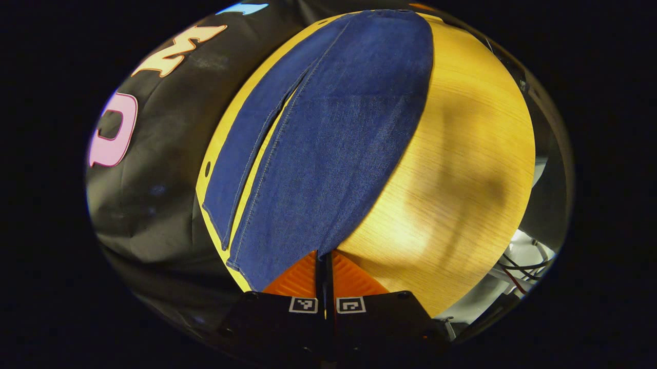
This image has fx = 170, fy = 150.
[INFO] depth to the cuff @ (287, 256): 16.6 cm
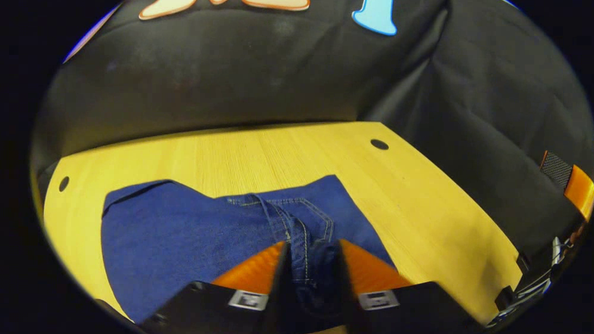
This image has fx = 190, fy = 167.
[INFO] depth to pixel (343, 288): 7.1 cm
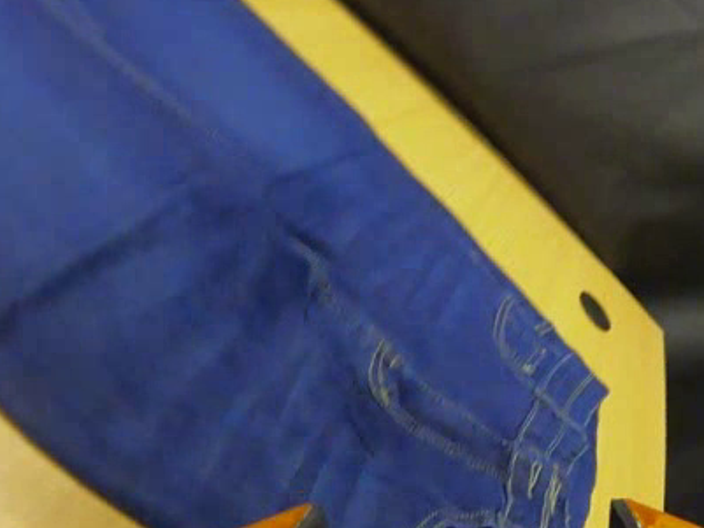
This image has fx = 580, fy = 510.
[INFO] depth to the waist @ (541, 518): 28.9 cm
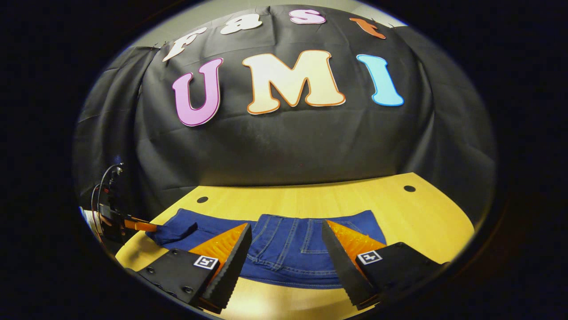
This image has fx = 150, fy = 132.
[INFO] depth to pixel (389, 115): 44.0 cm
